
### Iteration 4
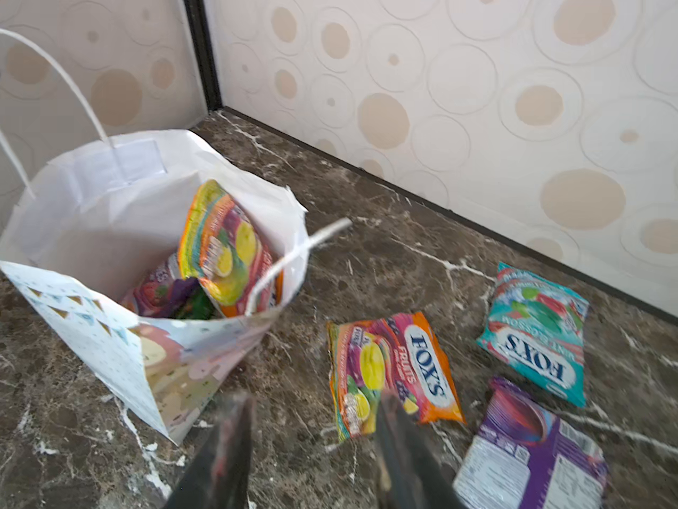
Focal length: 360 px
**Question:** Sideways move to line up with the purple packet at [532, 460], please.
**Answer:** I'd say 23.7 cm right.


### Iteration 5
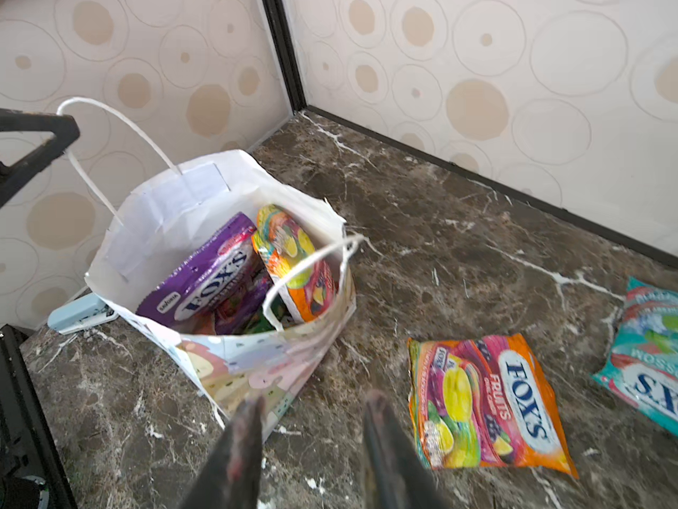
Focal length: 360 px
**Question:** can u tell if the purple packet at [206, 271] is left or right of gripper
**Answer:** Going by the photo, left.

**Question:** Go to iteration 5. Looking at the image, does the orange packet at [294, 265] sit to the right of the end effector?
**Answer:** No

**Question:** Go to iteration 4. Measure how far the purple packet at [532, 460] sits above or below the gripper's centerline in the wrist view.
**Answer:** About 30.6 cm down.

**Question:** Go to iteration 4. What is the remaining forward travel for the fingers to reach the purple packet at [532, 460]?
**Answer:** 16.4 cm or so.

